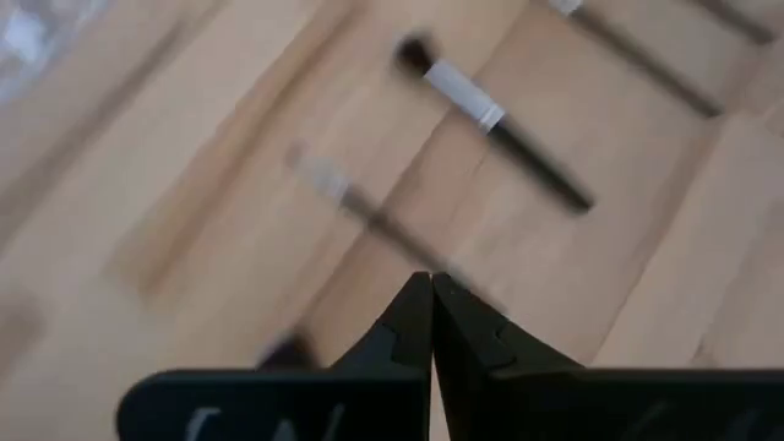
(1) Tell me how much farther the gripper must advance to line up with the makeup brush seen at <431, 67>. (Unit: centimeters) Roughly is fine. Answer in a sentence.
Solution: The makeup brush seen at <431, 67> lies ahead of the gripper tips, along the gripper axis, by 14 centimeters.
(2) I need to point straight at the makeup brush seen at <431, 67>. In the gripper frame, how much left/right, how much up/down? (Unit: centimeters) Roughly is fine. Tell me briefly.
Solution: Go 1 centimeter right and 6 centimeters up.
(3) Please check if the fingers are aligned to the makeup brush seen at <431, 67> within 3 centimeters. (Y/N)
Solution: N
